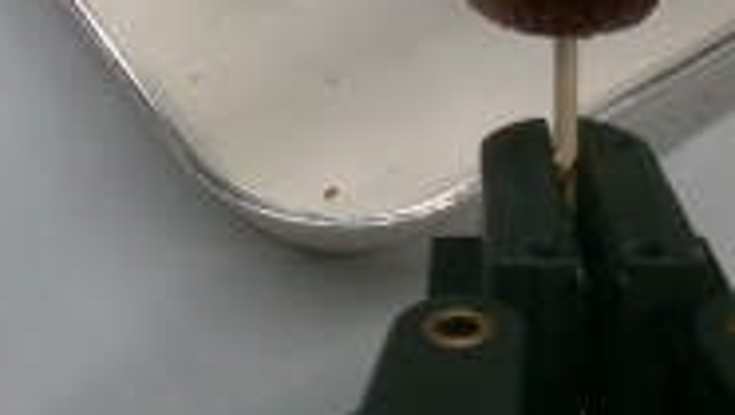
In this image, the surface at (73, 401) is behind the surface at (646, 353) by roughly 2.3 inches.
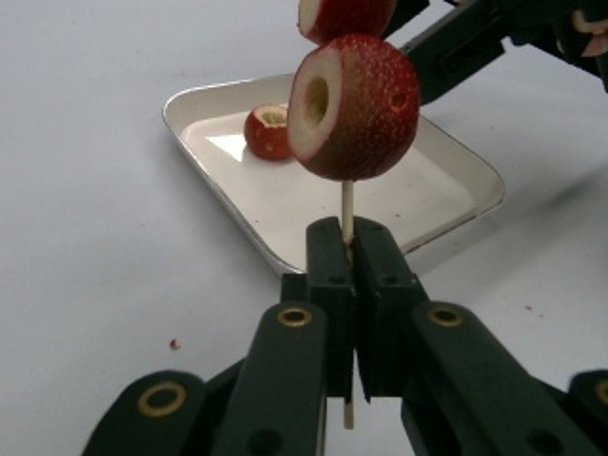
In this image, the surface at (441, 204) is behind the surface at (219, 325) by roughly 3.0 inches.
